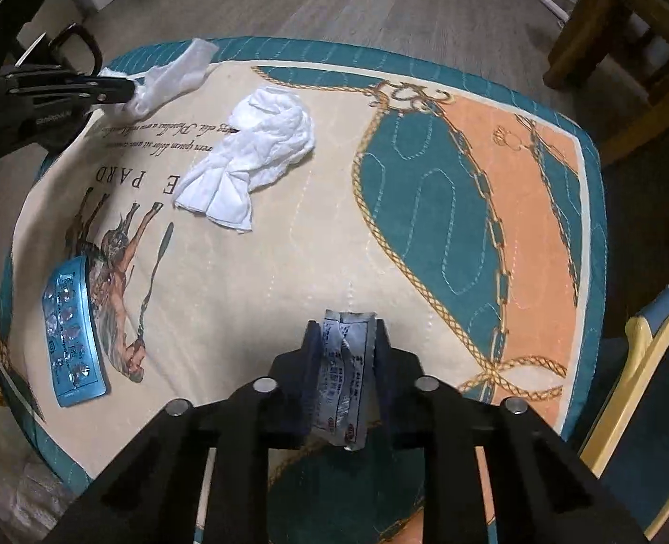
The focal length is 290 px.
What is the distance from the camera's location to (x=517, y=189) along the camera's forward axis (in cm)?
13.4

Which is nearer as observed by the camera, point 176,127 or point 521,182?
point 521,182

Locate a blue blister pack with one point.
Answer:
[72, 325]

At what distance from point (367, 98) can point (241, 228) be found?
108mm

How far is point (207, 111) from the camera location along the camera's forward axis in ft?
0.528

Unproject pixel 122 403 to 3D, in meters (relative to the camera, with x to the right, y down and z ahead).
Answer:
(-0.127, 0.079, 0.125)

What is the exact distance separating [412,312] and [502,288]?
0.048 metres

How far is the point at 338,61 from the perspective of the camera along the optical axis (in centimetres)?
16.1

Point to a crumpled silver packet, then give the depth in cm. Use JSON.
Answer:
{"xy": [347, 368], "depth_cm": 11.8}

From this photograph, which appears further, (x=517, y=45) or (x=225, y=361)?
(x=517, y=45)

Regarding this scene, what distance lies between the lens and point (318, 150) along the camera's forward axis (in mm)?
148

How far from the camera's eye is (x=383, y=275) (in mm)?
132

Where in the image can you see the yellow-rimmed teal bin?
[641, 330]

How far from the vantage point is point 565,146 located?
5.32 inches

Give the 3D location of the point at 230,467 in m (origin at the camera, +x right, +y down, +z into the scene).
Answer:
(-0.023, 0.043, 0.050)

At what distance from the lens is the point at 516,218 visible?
131mm

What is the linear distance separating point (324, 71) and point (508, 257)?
0.162 m

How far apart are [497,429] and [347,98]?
18.0 cm

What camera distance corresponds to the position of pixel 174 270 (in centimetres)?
14.1

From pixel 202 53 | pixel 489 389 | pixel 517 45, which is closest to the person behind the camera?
pixel 489 389
